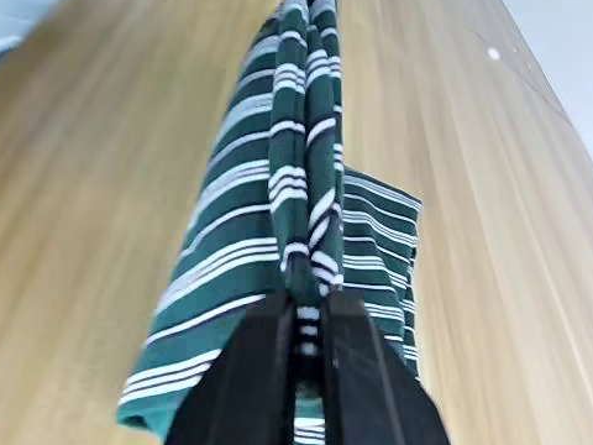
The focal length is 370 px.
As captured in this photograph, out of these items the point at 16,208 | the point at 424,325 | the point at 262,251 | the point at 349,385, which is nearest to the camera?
the point at 349,385

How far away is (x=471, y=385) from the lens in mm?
308

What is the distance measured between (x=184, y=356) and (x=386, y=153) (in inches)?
13.48

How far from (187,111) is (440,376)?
28.4 cm

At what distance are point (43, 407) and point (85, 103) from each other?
7.34 inches

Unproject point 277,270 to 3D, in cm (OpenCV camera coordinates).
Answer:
(-0.6, 1.4, 11.2)

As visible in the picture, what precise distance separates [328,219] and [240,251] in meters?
0.032

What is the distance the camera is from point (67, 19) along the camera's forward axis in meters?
0.277

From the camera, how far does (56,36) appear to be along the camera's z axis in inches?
10.30

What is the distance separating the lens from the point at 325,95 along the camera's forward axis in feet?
0.468

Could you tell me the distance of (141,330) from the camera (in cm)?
18.3

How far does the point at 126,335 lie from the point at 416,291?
23.9 cm

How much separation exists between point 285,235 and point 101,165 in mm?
168

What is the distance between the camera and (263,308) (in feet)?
0.263

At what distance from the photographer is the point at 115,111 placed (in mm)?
255

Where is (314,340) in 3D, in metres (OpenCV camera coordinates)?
(0.004, 0.028, 0.085)

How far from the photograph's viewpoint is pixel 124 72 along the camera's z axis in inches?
11.00

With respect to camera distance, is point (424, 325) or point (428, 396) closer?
point (428, 396)

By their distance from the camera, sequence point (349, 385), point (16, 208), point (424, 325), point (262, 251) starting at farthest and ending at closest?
point (424, 325), point (16, 208), point (262, 251), point (349, 385)

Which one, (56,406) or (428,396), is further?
(56,406)

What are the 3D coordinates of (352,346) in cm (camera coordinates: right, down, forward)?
(1.0, 2.3, 6.8)

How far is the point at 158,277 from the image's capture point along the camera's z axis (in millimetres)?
205
